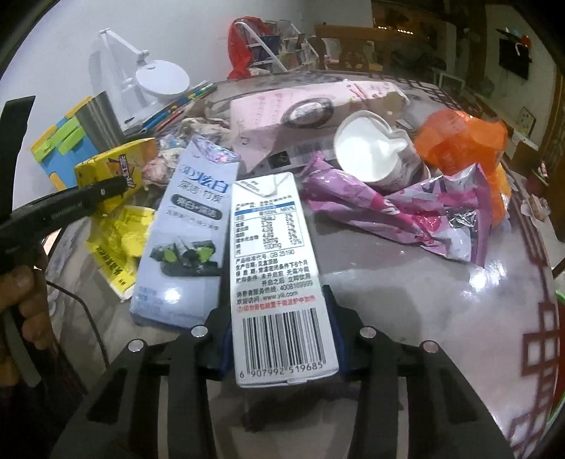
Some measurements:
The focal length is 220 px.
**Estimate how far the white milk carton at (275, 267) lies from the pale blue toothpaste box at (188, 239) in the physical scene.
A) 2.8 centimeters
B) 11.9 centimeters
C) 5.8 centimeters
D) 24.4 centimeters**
C

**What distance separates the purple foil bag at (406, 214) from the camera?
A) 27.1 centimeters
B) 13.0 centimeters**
B

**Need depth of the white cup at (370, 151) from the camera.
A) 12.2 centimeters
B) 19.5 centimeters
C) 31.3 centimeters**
A

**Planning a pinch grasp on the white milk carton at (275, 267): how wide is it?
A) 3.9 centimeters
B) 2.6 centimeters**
A

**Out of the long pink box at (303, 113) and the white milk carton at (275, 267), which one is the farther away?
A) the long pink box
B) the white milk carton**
A

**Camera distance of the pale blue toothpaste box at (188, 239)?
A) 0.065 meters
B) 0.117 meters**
B

